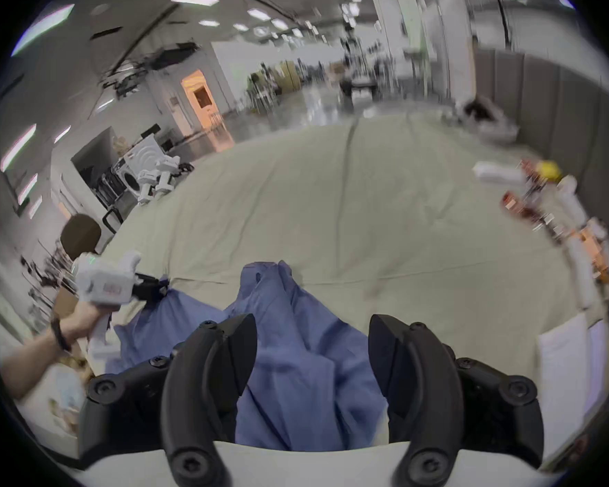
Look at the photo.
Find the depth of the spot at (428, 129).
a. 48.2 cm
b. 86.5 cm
a.
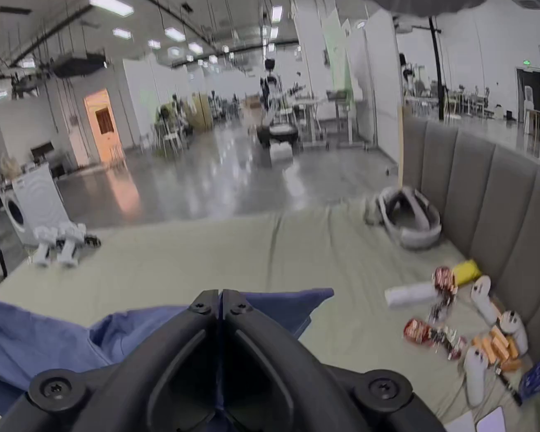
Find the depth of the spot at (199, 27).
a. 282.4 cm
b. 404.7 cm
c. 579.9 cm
c.
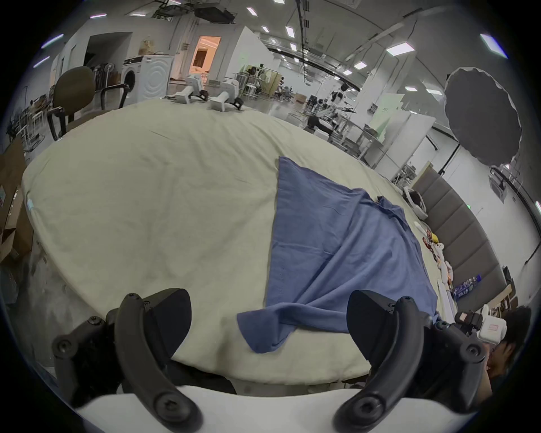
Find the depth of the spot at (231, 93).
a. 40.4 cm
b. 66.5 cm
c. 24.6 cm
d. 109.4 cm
b.
